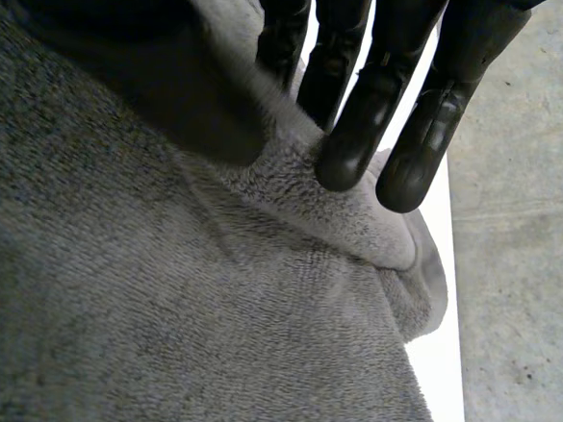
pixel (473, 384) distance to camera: 48.9 centimeters
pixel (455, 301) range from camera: 52.8 centimeters
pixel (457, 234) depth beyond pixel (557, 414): 12.7 centimeters
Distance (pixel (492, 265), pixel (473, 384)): 15.7 centimeters
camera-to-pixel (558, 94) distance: 52.8 centimeters
